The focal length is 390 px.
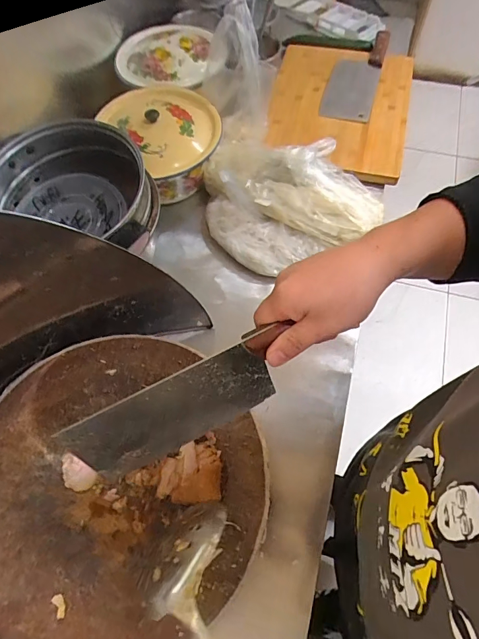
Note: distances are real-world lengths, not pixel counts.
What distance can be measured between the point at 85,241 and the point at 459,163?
2023mm

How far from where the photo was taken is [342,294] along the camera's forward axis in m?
0.309

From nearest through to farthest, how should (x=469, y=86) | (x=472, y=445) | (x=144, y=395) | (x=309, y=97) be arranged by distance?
(x=472, y=445) → (x=144, y=395) → (x=309, y=97) → (x=469, y=86)

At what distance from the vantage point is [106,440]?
1.167 feet

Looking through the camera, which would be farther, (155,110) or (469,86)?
(469,86)

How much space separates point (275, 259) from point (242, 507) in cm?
37.6

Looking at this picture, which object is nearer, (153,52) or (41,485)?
(41,485)

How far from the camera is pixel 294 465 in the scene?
0.547 meters

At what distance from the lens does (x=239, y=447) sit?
0.482 metres

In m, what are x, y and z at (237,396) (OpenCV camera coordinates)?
(-0.002, 0.076, 0.389)

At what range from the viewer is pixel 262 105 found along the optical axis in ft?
2.413

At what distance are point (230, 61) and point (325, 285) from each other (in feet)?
2.184

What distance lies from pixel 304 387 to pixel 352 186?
0.326 metres

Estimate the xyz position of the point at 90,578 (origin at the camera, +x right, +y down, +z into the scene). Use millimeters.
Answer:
(-165, 286, 435)

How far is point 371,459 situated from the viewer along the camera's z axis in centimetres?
50.6

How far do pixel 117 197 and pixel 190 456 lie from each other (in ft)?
1.231

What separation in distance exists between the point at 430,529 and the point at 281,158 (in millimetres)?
535

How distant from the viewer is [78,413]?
533 mm

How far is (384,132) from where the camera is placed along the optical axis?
75.3cm

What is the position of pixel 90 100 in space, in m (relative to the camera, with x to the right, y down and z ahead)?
(-0.280, -0.411, 0.739)

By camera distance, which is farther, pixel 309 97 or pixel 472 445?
pixel 309 97

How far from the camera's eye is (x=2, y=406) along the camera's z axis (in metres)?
0.511

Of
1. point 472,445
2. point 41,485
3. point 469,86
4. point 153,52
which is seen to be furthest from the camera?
point 469,86
